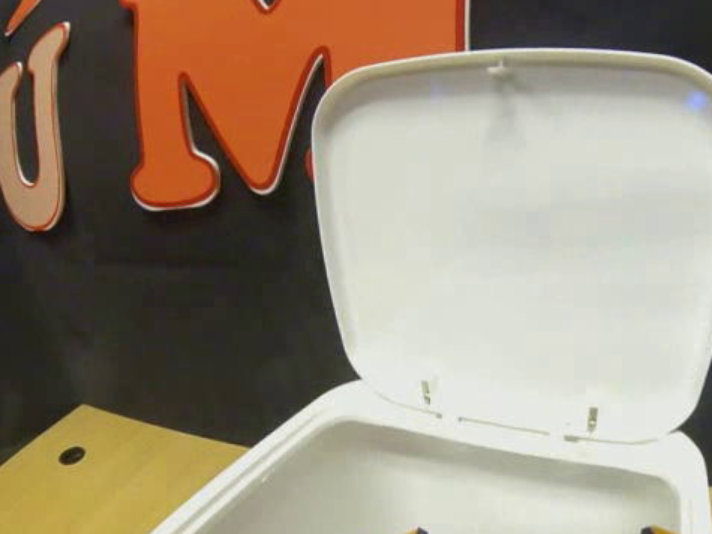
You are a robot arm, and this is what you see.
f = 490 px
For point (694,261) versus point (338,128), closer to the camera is point (694,261).
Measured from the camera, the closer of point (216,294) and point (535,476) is point (535,476).
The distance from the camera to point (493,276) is 19.2 centimeters.
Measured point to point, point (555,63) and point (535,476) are 20.2 centimeters apart.
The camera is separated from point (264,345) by 47.4 centimeters.
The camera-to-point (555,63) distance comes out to 14.6 centimeters.
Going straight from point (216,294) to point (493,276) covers 33.6 centimeters.
